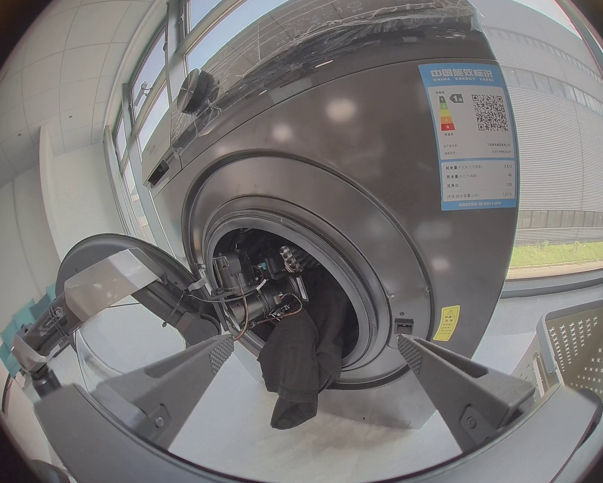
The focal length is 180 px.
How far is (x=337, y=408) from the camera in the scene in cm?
33.8

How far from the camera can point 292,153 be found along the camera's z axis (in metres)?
0.15

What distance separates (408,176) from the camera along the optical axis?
11.1cm

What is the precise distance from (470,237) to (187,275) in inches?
17.57

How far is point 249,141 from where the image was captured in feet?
0.53

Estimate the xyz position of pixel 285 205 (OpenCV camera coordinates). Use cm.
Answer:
(-1.7, -3.7, 18.2)

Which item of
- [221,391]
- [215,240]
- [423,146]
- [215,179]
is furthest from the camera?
[221,391]

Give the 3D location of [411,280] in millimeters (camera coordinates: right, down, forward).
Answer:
(103, 36, 144)

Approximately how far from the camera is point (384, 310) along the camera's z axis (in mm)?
176

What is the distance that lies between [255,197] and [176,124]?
174 mm

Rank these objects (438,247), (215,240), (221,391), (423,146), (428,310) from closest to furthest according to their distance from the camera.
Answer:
(423,146) → (438,247) → (428,310) → (215,240) → (221,391)

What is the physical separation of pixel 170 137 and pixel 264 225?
210 millimetres

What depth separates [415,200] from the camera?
11.5cm

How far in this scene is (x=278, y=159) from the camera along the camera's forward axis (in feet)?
0.52

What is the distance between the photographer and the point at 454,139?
0.08m

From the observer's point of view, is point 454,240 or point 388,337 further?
point 388,337

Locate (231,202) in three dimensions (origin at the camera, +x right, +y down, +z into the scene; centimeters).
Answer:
(-9.3, -5.2, 22.4)

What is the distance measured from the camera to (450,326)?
133 mm

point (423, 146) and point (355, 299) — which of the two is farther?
point (355, 299)

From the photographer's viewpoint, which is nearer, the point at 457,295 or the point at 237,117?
the point at 457,295

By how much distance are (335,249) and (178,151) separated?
263mm

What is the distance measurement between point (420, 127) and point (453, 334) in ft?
0.66

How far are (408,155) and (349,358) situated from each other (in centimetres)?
27.7
